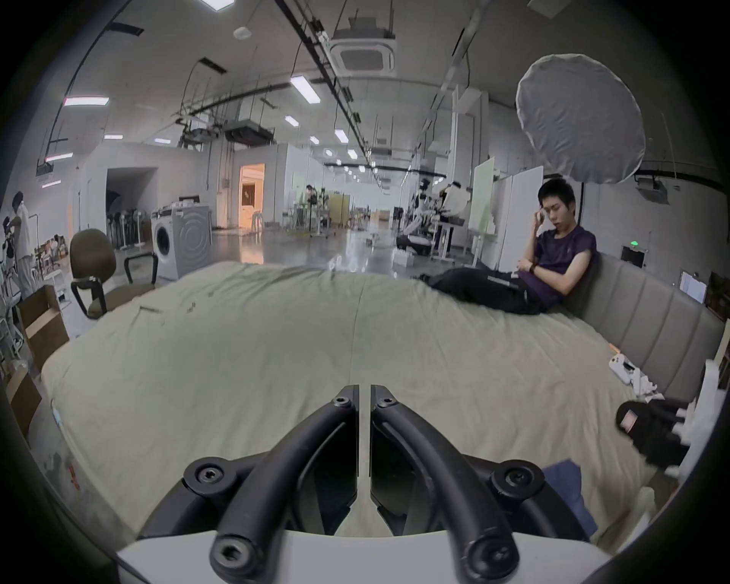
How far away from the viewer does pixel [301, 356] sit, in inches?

17.3 inches

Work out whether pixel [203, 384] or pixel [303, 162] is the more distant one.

pixel [303, 162]

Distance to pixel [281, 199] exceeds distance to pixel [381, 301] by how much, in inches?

214.7 inches

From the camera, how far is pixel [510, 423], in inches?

11.4 inches

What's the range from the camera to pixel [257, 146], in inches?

220.3 inches

